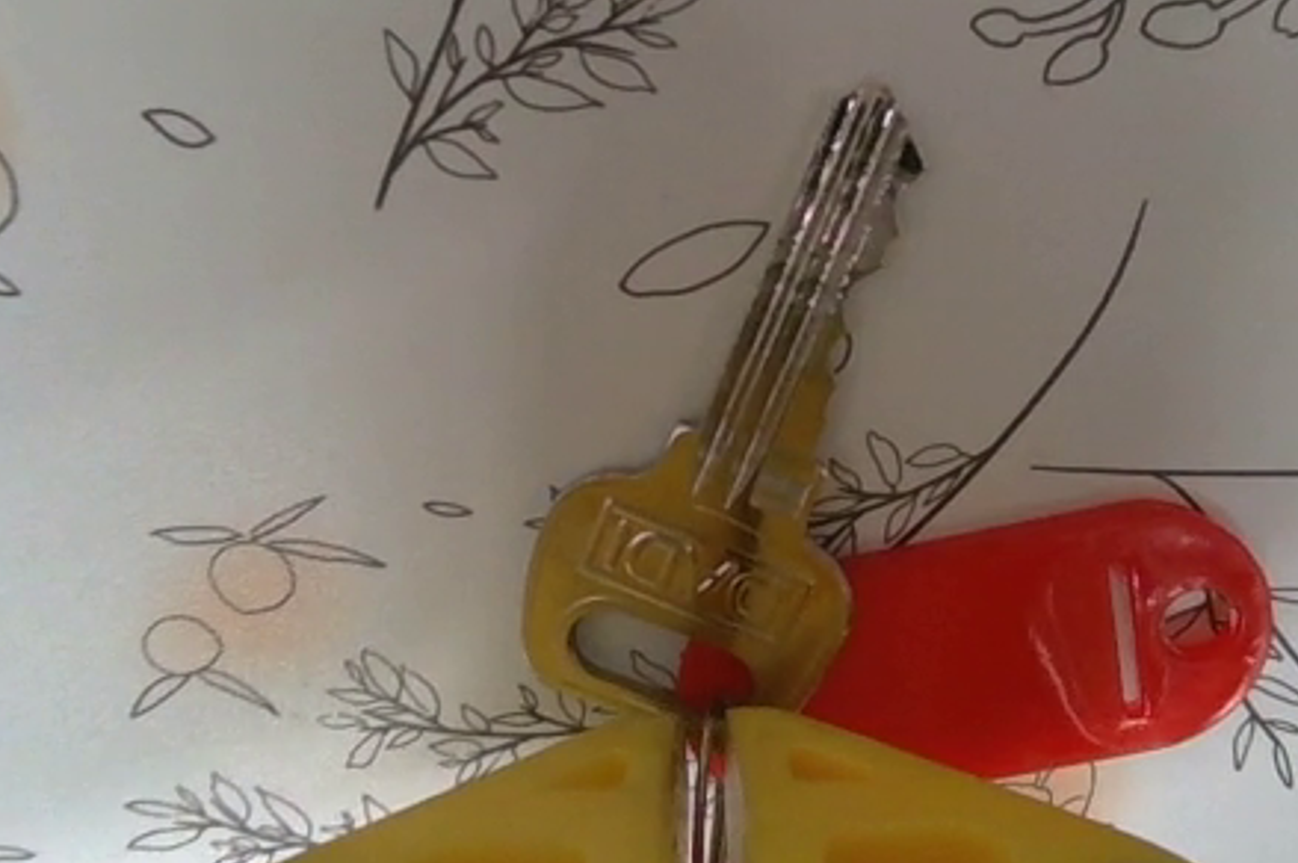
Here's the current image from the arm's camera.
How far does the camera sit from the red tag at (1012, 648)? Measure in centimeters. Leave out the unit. 9.4
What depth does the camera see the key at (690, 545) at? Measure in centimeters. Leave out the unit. 9.0
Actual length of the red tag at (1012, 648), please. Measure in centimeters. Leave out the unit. 3.7
